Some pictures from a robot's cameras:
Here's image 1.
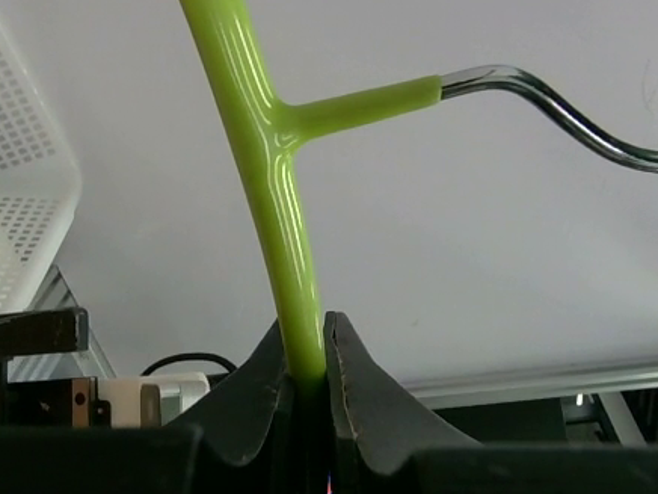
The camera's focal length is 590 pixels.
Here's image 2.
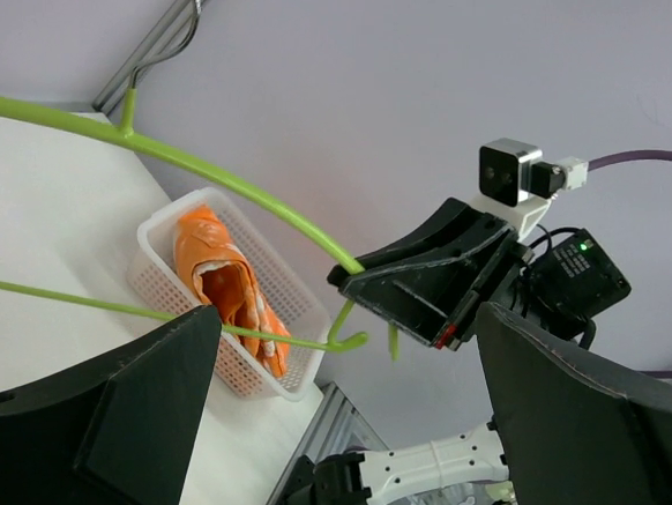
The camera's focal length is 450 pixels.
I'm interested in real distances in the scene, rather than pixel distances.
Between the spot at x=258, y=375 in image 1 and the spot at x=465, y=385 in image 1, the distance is 31.3 inches.
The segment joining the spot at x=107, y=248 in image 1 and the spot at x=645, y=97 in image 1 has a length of 25.4 inches.
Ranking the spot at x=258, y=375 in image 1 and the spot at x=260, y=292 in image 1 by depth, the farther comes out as the spot at x=260, y=292 in image 1.
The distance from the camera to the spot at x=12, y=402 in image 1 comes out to 11.7 inches.
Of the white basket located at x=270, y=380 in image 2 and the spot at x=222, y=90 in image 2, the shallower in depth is the white basket located at x=270, y=380 in image 2.
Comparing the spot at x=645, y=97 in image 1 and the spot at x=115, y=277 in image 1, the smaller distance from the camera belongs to the spot at x=645, y=97 in image 1.
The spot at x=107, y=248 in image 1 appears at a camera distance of 29.5 inches.
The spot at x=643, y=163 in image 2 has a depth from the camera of 26.4 inches.
